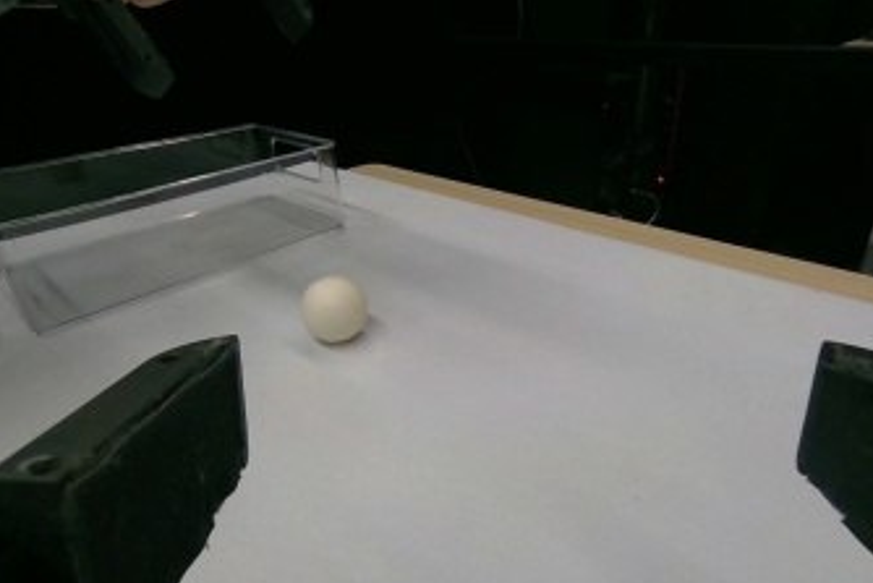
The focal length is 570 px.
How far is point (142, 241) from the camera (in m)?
0.41
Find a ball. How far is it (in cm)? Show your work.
Location: (335, 309)
Edge pixels: (335, 275), (335, 343)
Apparent span = 343 - 275 = 68 px
Actual span: about 4.0 cm
Distance from the camera = focal length * actual span / apparent span = 570 * 4.0 / 68 = 33.5 cm
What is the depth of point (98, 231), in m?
0.37
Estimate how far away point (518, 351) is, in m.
0.33
